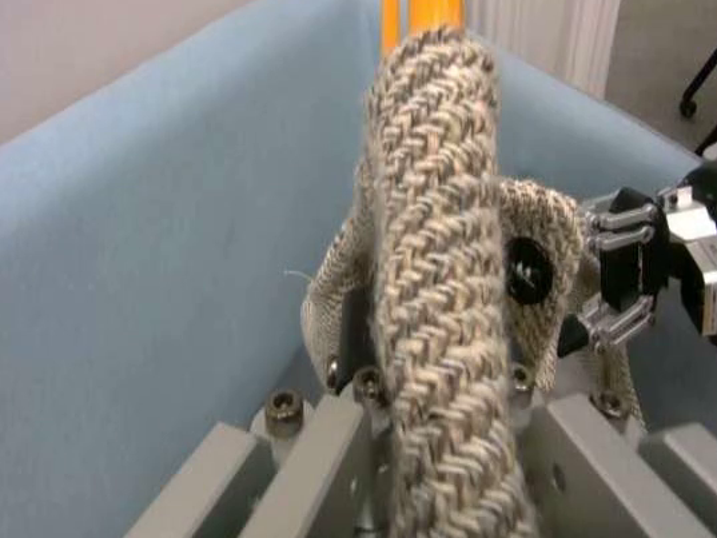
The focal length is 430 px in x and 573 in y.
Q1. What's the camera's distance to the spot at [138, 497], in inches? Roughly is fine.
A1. 21 in

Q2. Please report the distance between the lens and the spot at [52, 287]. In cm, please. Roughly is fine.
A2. 41 cm

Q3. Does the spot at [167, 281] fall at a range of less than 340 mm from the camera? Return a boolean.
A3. false

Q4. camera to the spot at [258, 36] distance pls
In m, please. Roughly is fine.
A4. 0.61 m

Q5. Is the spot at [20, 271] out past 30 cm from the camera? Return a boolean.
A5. true

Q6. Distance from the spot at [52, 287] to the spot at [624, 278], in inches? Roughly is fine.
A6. 21 in

